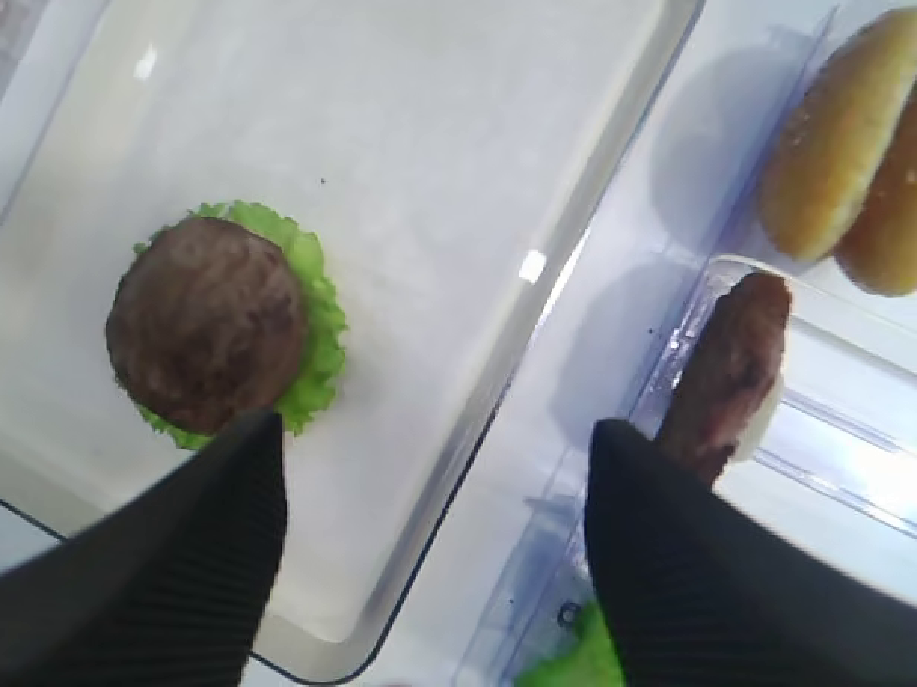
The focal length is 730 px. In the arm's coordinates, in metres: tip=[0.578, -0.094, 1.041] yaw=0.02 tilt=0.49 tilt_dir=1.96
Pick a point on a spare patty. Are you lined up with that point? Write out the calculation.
Spare patty: pixel (729, 372)
Where the gripper would land: (532, 393)
Gap right in the image: about 0.070 m
Gap up in the image: about 0.012 m
Image right, in the arm's axes = (cos(yaw), sin(yaw)) = (cos(0.02), sin(0.02)) = (1.000, 0.020)
Image up, in the arm's axes = (-sin(yaw), cos(yaw)) = (-0.020, 1.000)
Move = gap right * image right + gap up * image up = 0.070 * (1.000, 0.020) + 0.012 * (-0.020, 1.000) = (0.070, 0.013) m
New position = tip + move = (0.578, -0.094) + (0.070, 0.013) = (0.648, -0.081) m
Distance to move = sqrt(0.070^2 + 0.013^2) = 0.071 m
Lined up (within 0.02 m)? 0.071 >= 0.02, so no
